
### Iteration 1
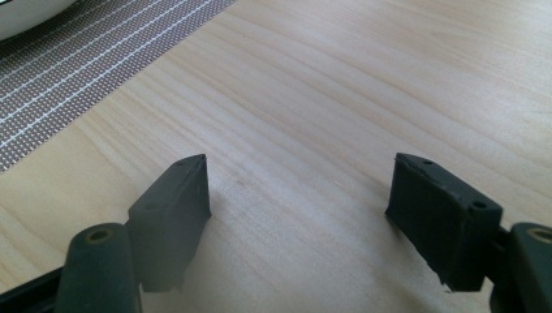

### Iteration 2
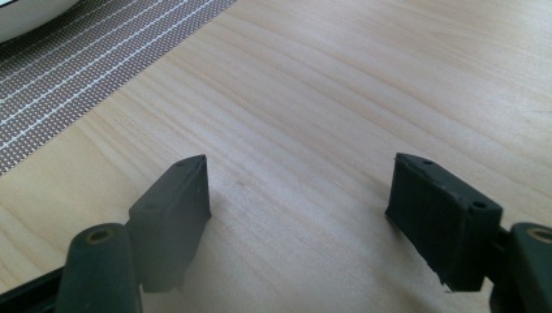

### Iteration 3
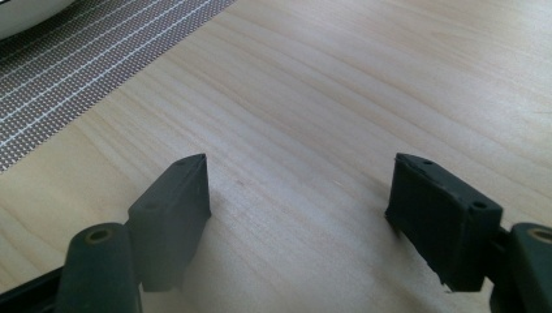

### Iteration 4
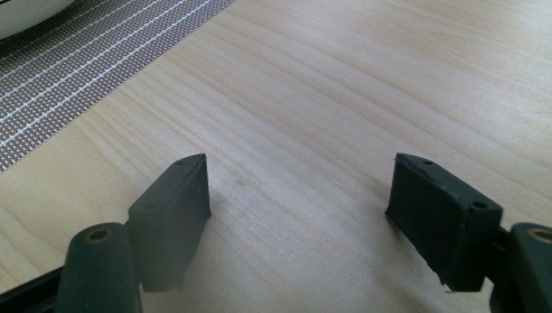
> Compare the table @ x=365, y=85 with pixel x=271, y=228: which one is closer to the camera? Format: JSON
{"estimate": "pixel x=271, y=228"}
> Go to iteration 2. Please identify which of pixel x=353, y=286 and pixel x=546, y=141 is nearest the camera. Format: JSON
{"estimate": "pixel x=353, y=286"}
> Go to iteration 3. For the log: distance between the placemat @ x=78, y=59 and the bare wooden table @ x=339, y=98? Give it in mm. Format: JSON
{"estimate_mm": 135}
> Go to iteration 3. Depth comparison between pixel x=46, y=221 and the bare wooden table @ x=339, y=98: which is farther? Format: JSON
{"estimate": "bare wooden table @ x=339, y=98"}
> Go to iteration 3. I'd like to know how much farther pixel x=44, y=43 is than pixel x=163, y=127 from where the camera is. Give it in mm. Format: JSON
{"estimate_mm": 28}
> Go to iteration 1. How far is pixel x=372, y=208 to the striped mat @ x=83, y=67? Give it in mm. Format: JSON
{"estimate_mm": 154}
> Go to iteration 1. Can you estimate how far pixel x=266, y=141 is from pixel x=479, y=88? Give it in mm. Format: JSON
{"estimate_mm": 107}
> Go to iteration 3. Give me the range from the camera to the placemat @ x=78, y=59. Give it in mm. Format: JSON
{"estimate_mm": 146}
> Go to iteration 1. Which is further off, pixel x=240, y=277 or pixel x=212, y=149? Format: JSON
{"estimate": "pixel x=212, y=149"}
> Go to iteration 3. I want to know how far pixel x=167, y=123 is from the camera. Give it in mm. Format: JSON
{"estimate_mm": 126}
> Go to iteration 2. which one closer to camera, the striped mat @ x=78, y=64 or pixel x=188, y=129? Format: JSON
{"estimate": "pixel x=188, y=129"}
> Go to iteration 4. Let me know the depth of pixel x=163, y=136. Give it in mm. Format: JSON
{"estimate_mm": 122}
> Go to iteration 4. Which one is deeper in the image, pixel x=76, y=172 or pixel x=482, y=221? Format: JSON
{"estimate": "pixel x=76, y=172"}
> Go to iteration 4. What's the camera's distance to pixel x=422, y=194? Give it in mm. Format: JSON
{"estimate_mm": 76}
